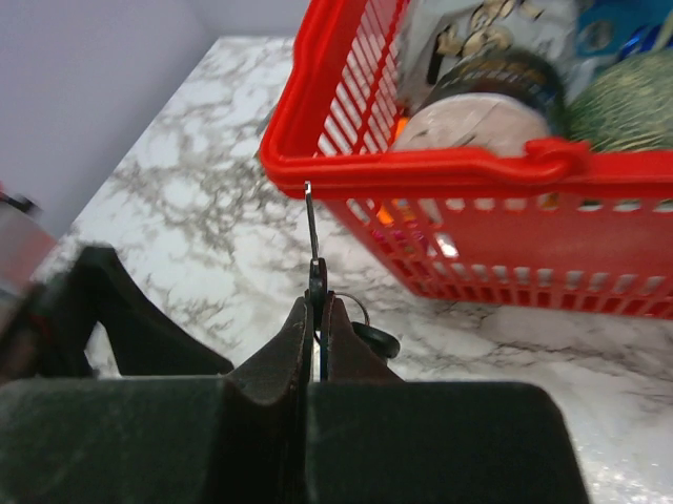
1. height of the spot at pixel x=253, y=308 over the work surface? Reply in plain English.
It's 0.0 inches up.
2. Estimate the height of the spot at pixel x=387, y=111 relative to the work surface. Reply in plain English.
It's 5.2 inches up.
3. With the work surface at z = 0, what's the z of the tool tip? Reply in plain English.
The tips are 10.3 inches up.
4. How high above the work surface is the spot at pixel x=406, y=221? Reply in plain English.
Its height is 7.1 inches.
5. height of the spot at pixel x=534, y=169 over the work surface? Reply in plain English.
Its height is 9.6 inches.
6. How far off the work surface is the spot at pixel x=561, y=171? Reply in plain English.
Its height is 9.5 inches.
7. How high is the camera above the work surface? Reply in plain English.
It's 15.4 inches up.
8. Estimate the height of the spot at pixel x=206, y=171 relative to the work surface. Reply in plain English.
Its height is 0.0 inches.
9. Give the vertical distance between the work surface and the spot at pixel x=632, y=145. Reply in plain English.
It's 6.2 inches up.
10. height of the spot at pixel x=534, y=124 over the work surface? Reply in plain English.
It's 7.4 inches up.
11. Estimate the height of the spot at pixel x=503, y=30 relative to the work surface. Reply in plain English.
Its height is 7.2 inches.
